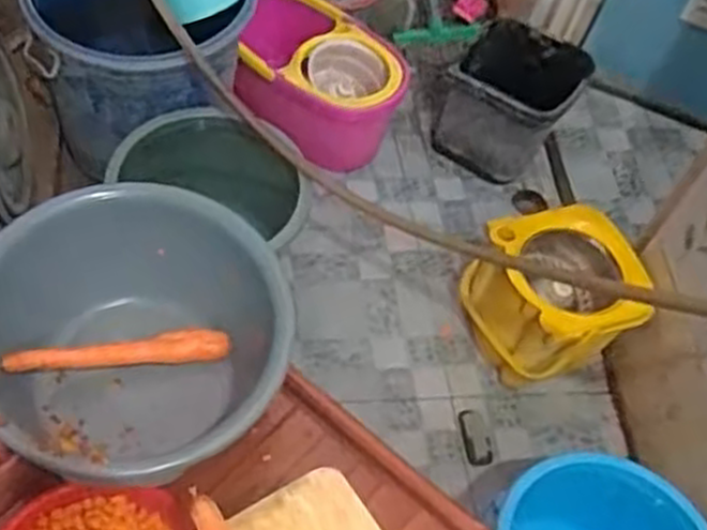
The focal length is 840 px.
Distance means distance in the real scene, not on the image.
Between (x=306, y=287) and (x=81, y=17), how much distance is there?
67.8cm

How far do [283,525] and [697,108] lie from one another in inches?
64.94

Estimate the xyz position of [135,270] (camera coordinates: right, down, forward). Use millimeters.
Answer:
(-242, 6, 892)

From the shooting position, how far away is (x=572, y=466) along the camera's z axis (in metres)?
1.211

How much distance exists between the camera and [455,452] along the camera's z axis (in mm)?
1524

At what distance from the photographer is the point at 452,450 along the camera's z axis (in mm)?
1524

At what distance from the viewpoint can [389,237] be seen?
1.784 m

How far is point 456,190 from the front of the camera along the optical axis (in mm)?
1889

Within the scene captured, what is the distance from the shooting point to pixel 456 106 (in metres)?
1.739

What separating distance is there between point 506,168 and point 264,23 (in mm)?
615

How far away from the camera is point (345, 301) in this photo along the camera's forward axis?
1667mm

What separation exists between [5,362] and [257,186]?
73.4cm

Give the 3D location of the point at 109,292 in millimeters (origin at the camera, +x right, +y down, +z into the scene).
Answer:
(-273, 31, 898)

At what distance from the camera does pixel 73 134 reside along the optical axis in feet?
5.031

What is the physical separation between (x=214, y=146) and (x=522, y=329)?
0.621 m

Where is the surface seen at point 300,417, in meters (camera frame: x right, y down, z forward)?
(-0.060, 0.161, 0.882)

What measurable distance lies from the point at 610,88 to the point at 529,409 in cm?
84.5

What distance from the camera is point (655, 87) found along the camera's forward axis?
6.497 feet
